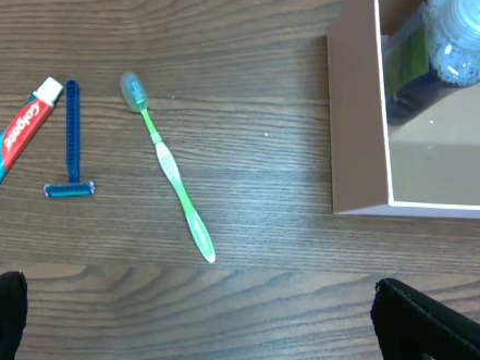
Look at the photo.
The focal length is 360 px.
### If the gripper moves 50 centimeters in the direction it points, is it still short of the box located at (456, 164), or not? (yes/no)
No.

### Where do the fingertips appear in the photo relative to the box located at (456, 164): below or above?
Below.

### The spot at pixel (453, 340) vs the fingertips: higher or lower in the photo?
Lower.

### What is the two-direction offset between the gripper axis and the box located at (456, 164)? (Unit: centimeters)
24.0 centimeters to the right and 7.3 centimeters down.

